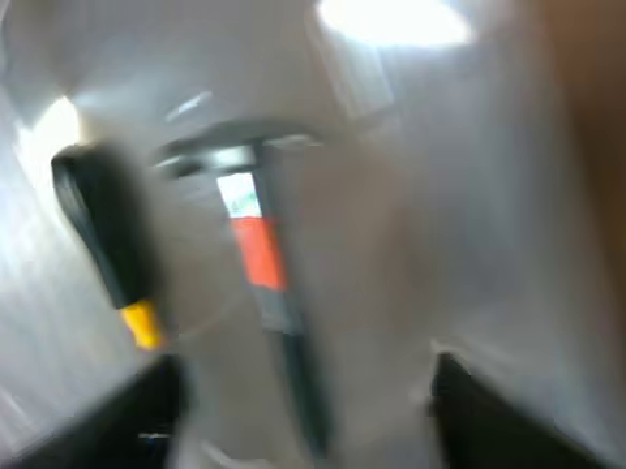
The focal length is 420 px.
**Compute the depth of the hammer handle at <271, 293> in camera coordinates. Report lengths in mm.**
220

**Give me the depth of the point at <346, 133>. Report lengths in mm.**
204

**What's the camera's distance to the point at <601, 237> in mm?**
225

